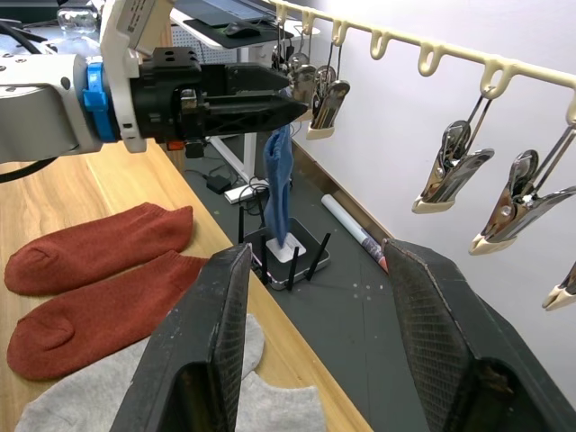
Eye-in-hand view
Q: Depth estimate for the spot at column 26, row 64, please.
[a] 41.9 centimetres
[b] 21.1 centimetres
A: b
Q: How far off is the spot at column 189, row 101 from whoever took this picture?
[a] 10.4 centimetres
[b] 22.1 centimetres
A: b
Q: Find which of the spot at column 18, row 307 and the spot at column 110, row 414 lies farther from the camera.
[a] the spot at column 110, row 414
[b] the spot at column 18, row 307
A: b
Q: Estimate the camera's range to the spot at column 314, row 76.
[a] 16.7 centimetres
[b] 25.8 centimetres
[c] 40.1 centimetres
A: b
Q: Give me the depth of the spot at column 70, row 324.
[a] 68.6 centimetres
[b] 31.6 centimetres
A: b
Q: distance camera the spot at column 84, row 351
[a] 30.2 centimetres
[b] 16.6 centimetres
A: a
